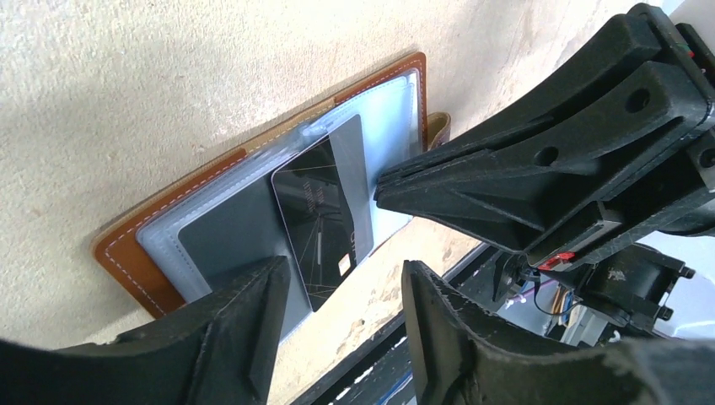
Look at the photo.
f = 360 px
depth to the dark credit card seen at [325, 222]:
17 centimetres
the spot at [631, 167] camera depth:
13 centimetres
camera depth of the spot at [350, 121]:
16 centimetres
